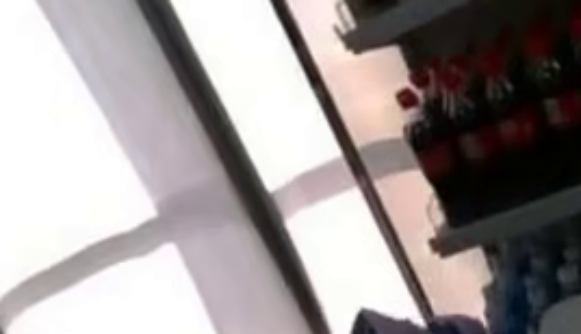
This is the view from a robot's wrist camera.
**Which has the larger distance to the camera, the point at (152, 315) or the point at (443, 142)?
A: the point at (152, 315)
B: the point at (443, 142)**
A

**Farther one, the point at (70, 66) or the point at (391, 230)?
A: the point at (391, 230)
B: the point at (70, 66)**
B

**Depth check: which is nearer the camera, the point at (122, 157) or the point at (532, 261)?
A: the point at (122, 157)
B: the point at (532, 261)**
B

